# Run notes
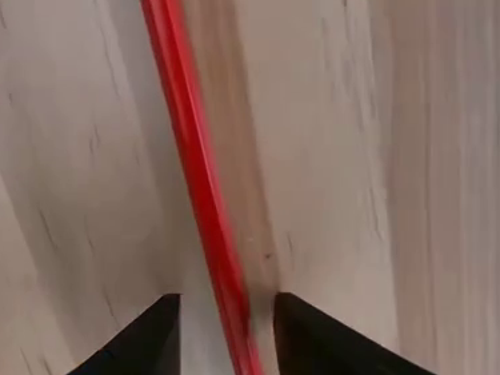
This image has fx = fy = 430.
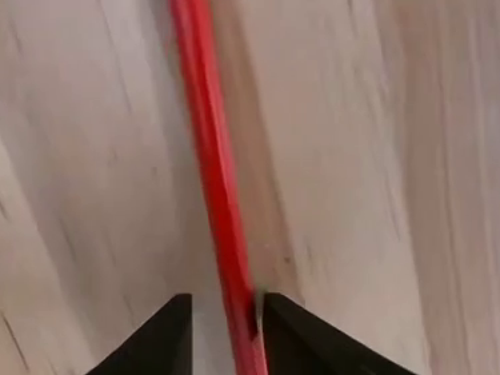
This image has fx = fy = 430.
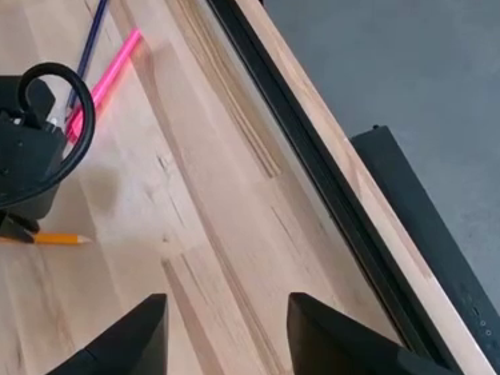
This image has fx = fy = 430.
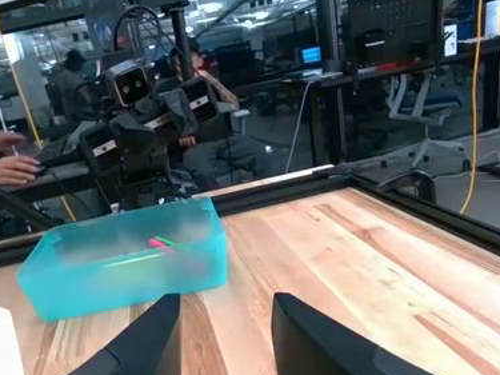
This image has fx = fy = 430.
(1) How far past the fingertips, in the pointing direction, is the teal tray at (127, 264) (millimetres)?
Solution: around 365 mm
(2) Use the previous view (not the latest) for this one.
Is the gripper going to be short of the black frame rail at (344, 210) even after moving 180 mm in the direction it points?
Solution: yes
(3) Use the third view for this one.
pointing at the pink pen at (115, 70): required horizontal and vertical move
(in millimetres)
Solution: left 88 mm, then up 60 mm
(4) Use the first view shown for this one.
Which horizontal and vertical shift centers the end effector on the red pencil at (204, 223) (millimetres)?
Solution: left 7 mm, then up 22 mm
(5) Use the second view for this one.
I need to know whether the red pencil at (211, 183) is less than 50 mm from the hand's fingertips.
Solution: yes
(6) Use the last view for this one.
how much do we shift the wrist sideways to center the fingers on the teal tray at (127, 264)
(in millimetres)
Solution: left 87 mm
